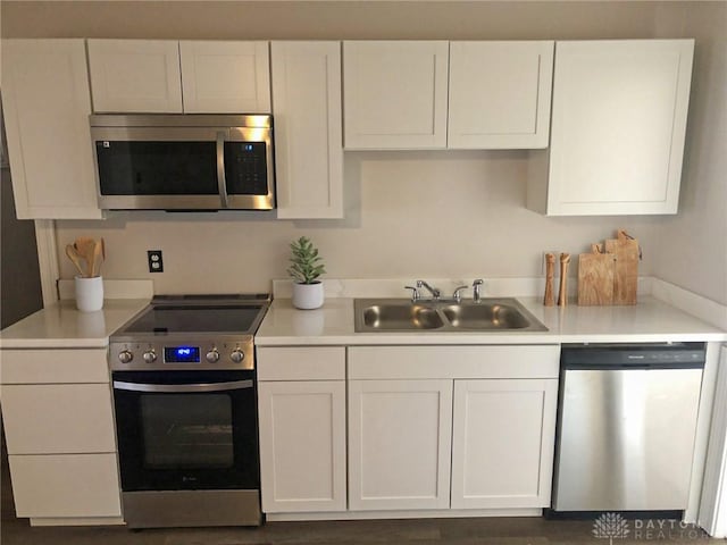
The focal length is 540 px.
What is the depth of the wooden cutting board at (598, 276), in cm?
271.5
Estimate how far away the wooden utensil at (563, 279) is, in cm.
268.9
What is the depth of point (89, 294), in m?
2.57
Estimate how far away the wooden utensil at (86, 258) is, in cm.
263.3
